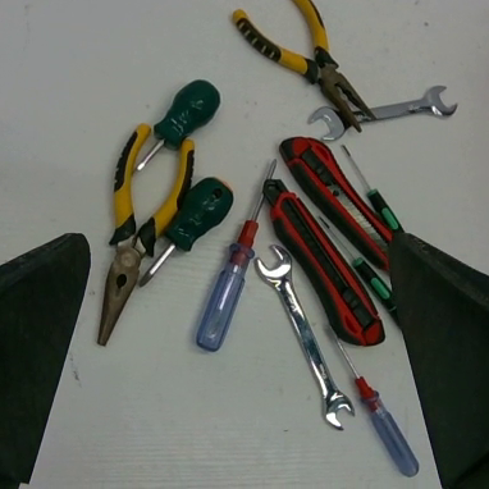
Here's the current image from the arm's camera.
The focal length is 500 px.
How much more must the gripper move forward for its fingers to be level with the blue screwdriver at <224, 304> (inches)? That'd be 3.4 inches.
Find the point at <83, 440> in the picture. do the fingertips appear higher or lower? The fingertips are higher in the picture.
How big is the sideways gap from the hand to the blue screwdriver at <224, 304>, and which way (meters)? 0.017 meters to the left, approximately.
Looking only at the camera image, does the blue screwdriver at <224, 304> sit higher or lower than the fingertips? In the camera image, the blue screwdriver at <224, 304> appears lower than the fingertips.
